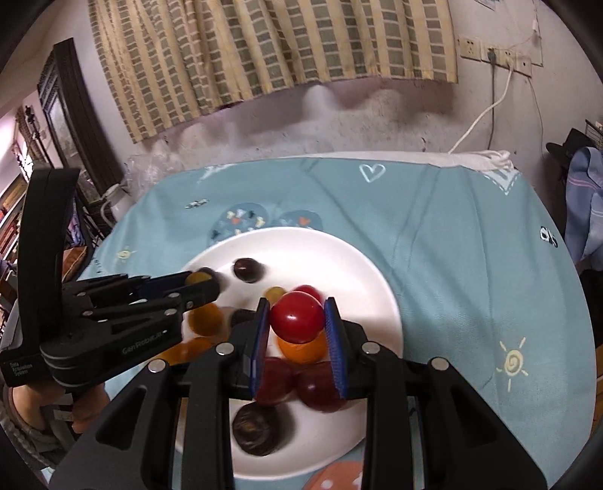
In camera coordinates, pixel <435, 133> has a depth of 68.9 centimetres.
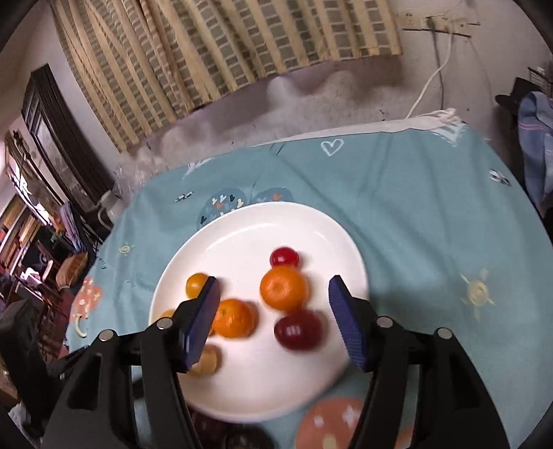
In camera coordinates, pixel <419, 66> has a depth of 53.3 centimetres.
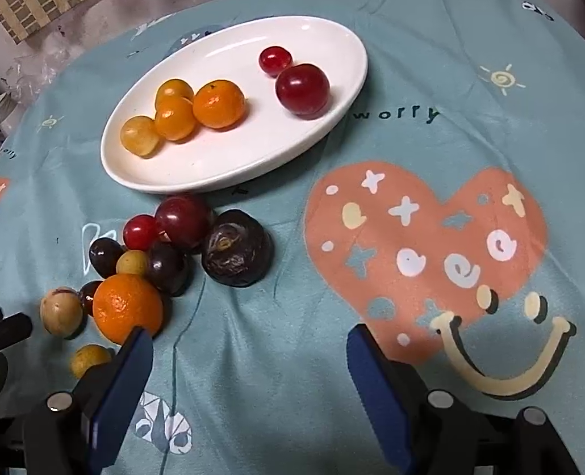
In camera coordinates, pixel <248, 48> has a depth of 34.4 centimetres.
